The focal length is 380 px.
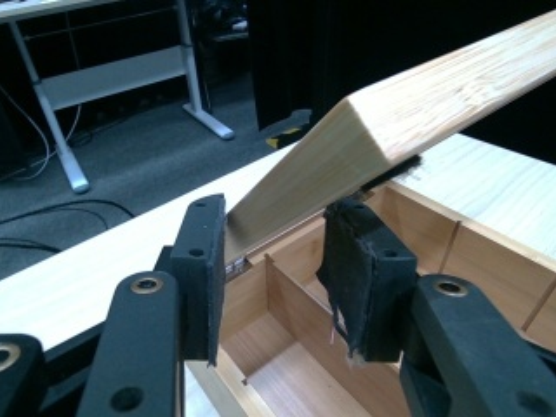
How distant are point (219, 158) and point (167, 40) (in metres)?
0.675

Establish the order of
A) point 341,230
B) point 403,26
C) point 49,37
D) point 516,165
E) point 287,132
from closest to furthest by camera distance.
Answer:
point 341,230
point 516,165
point 403,26
point 49,37
point 287,132

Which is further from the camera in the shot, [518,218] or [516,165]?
[516,165]

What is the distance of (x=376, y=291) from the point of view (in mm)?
79

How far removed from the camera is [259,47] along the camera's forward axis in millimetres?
1644

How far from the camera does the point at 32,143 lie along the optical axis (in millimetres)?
1781

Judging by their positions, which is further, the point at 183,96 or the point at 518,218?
the point at 183,96

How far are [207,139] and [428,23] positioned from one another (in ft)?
3.753

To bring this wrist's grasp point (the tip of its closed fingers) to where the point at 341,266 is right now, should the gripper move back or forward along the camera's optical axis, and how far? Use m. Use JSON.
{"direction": "back", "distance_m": 0.020}

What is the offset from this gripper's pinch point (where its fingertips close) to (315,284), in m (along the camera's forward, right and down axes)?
(0.234, 0.034, 0.061)

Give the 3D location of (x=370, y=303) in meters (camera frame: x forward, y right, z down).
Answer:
(0.080, 0.019, 0.020)

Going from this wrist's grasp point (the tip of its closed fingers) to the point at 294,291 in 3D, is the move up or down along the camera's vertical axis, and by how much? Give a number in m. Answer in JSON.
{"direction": "down", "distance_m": 0.051}

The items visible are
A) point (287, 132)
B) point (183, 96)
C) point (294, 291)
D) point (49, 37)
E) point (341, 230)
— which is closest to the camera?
point (341, 230)

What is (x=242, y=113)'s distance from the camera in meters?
2.149

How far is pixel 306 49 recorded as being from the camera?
65.64 inches

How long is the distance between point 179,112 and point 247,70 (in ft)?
2.313

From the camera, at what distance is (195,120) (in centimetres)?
210.0

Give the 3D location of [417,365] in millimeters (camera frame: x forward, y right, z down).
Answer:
(74, 26, 30)

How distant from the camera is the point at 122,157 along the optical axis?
5.933 ft

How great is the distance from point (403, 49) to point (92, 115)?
5.560 ft

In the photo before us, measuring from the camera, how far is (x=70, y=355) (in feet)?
0.205

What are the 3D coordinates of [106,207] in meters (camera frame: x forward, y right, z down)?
(1.486, -0.702, -0.004)

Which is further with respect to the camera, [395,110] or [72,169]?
[72,169]

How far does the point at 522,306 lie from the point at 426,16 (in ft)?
3.492

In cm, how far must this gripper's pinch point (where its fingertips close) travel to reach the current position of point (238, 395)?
12.9

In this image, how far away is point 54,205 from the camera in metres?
1.501

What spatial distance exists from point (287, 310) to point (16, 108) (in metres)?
1.906
